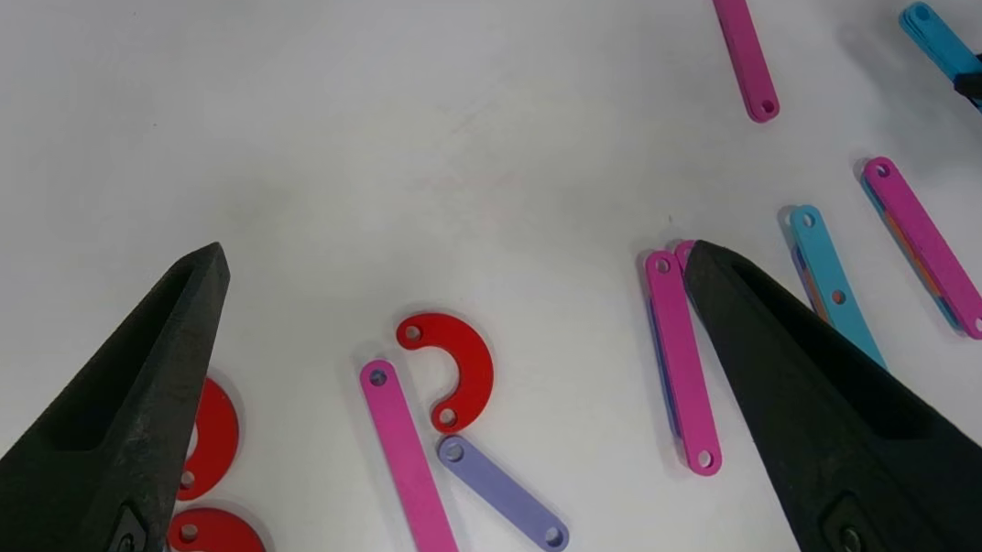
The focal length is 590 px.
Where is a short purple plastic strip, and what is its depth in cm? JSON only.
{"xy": [460, 456], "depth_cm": 32.5}
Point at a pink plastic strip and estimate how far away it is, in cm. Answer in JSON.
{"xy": [419, 497], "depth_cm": 31.3}
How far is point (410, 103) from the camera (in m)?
0.363
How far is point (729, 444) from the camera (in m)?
0.344
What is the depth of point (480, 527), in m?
0.322
